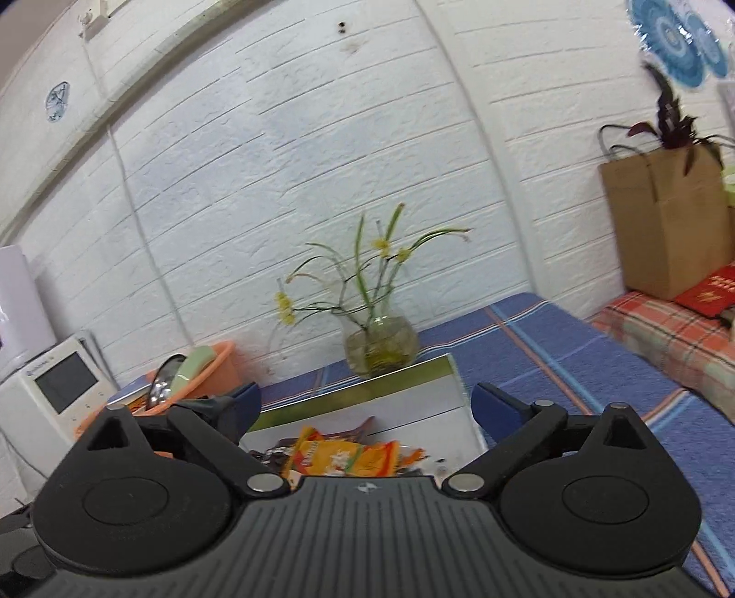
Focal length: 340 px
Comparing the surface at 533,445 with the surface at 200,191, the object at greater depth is the surface at 200,191.
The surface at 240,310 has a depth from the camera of 61 cm.
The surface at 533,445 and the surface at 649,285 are 64 cm apart.
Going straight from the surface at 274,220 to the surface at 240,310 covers 18 cm.
